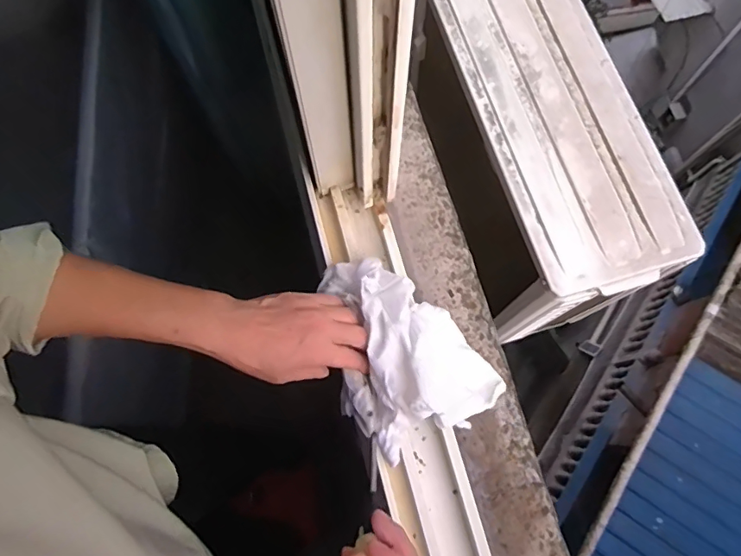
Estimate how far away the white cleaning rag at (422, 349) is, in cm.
48.3
